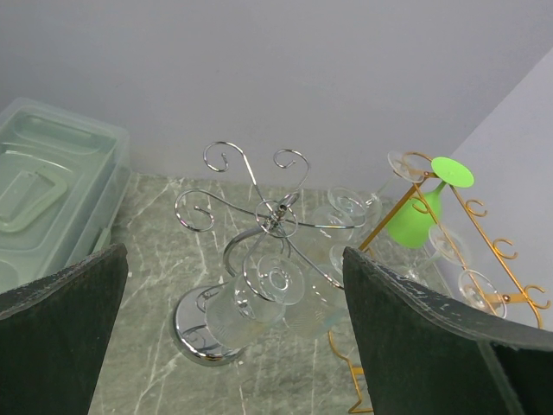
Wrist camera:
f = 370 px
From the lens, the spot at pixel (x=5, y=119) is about 529mm away.
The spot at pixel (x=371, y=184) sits 1102mm from the camera.
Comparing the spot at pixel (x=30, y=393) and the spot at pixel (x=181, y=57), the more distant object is the spot at pixel (x=181, y=57).
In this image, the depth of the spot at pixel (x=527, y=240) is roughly 877mm.
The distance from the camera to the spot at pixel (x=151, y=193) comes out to 822mm.
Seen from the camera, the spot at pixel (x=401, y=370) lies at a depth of 94mm.
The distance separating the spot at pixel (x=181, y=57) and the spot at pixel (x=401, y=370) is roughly 697mm.
